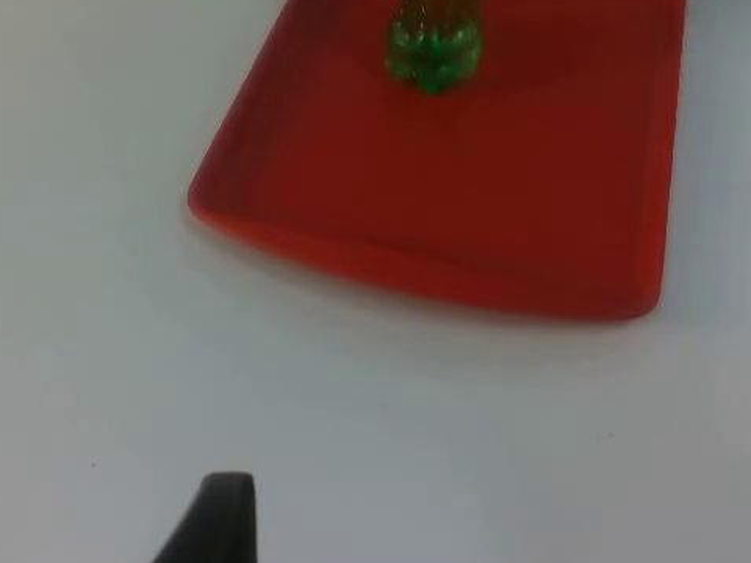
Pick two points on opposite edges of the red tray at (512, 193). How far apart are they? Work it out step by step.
Actual span ~ 25.9 cm
Edge pixels: (252, 71), (674, 124)
Span in pixels = sqrt((674 - 252)**2 + (124 - 71)**2) = 425 px
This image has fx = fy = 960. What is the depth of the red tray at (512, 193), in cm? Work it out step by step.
Depth = focal length * actual span / span in pixels = 960 * 25.9 / 425 = 58.5 cm
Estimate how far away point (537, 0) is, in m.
0.668
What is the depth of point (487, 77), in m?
0.616
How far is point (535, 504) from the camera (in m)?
0.431
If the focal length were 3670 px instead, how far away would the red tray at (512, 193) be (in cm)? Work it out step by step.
Depth = focal length * actual span / span in pixels = 3670 * 25.9 / 425 = 223.7 cm
